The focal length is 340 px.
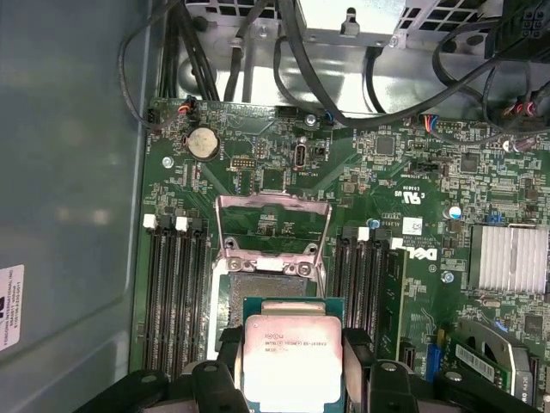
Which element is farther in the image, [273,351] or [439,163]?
[439,163]

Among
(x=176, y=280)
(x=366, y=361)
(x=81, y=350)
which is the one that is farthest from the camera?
(x=176, y=280)

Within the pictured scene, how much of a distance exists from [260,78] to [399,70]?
10.1 centimetres

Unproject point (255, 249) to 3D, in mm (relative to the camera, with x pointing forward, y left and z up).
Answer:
(233, 13, -27)

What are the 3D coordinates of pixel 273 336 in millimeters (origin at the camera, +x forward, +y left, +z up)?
(145, 1, -54)

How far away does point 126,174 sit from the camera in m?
0.21

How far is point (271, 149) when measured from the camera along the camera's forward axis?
9.17 inches

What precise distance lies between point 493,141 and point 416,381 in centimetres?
19.4

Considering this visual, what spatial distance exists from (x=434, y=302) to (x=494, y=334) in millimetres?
55

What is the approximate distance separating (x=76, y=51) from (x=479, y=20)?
24.1cm

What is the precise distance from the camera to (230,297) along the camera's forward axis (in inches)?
9.02

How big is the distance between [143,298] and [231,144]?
4.77 inches

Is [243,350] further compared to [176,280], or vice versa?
[176,280]

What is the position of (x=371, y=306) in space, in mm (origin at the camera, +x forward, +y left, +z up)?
(228, -65, -65)

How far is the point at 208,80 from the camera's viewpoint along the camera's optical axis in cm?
24.3

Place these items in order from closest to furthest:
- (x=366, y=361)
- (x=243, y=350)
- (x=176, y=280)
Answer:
(x=366, y=361)
(x=243, y=350)
(x=176, y=280)

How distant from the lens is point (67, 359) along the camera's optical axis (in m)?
0.17

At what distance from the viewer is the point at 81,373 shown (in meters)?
0.18

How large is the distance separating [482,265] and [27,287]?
0.818 feet

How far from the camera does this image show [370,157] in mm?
232

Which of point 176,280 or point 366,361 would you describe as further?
point 176,280

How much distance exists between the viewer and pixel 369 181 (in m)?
0.23

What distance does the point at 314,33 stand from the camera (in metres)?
0.15
